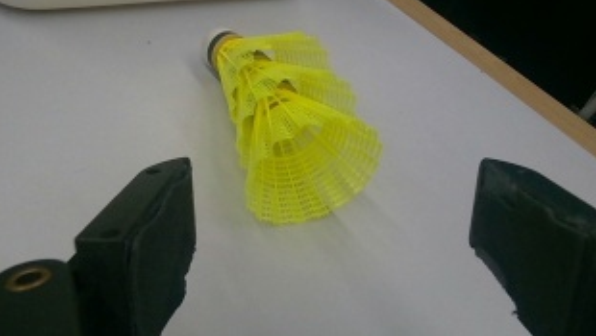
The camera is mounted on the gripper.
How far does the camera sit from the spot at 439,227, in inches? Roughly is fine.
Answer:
The spot at 439,227 sits about 9 in away.
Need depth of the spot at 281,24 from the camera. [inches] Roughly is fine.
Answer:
Somewhere near 13 in.
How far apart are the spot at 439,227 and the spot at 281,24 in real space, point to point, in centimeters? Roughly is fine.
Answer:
It comes to 20 cm.
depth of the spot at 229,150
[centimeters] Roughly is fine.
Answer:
Roughly 22 cm.
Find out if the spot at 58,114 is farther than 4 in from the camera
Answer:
Yes
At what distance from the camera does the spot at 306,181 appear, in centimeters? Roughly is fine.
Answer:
Close to 21 cm.
